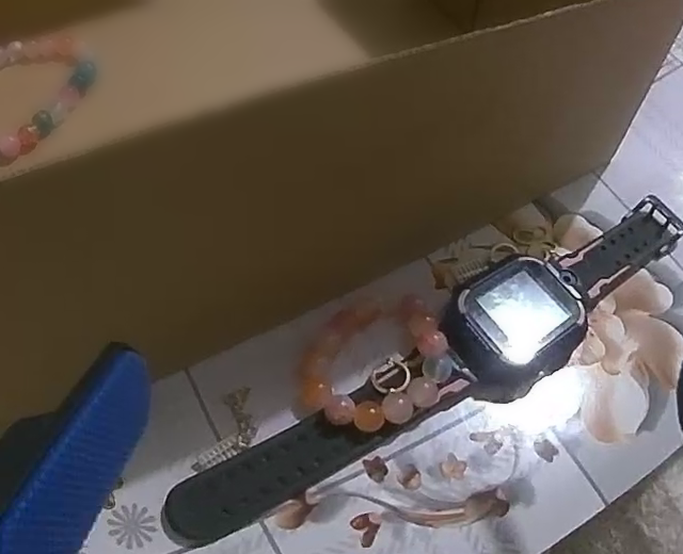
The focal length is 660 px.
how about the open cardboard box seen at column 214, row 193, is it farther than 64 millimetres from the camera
yes
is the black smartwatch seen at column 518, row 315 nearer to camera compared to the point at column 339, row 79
no
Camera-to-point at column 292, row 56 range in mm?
310
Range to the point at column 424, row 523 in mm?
195
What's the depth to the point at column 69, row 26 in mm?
310
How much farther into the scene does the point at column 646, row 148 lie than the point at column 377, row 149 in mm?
126
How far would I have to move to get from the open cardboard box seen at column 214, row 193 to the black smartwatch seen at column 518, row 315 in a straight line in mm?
122
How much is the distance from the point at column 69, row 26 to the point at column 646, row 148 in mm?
307
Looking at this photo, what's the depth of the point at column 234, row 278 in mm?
187
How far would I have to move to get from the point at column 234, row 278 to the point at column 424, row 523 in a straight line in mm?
95
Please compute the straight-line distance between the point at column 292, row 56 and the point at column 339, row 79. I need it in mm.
184
